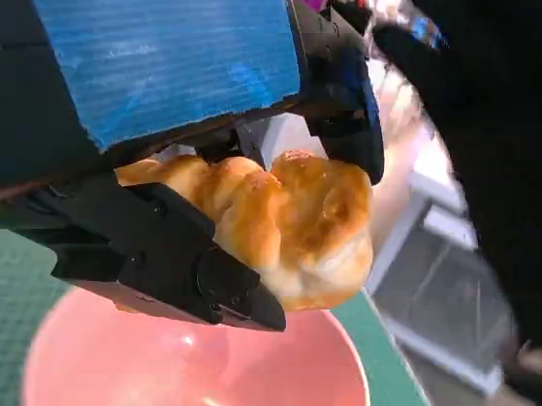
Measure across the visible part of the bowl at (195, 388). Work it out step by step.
Real span ≈ 19.5 cm
Edges: (25, 361), (359, 361)
Apparent span = 359 − 25 = 334 px
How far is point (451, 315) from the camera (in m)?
1.26
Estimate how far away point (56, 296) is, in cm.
33.0
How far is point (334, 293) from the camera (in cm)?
13.0
